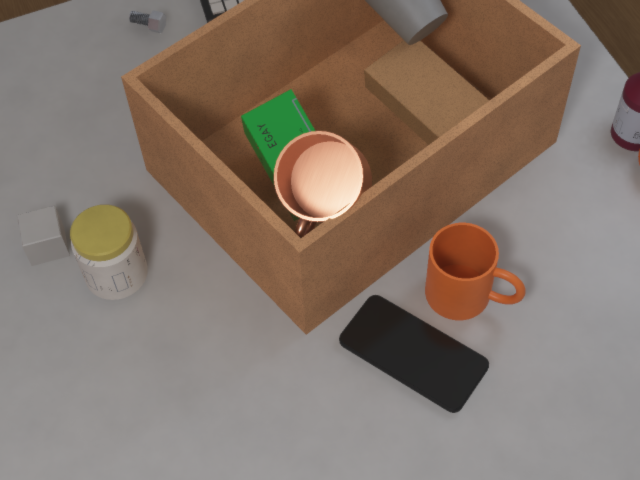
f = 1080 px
* **depth excess of the bolt at [149, 20] over the mug at [465, 260]:** 20 centimeters.
* **distance the mug at [465, 260] to the spot at [85, 126]:** 50 centimeters.
* **farther item, the spot at [163, 43] vs the jar at [108, 252]:** The spot at [163, 43].
* **d(the bolt at [149, 20], the jar at [108, 252]):** 41 centimeters.
* **the box at [422, 90] depth (from camera):** 124 centimeters.
* **real distance the spot at [252, 462] to the box at [422, 90]:** 46 centimeters.
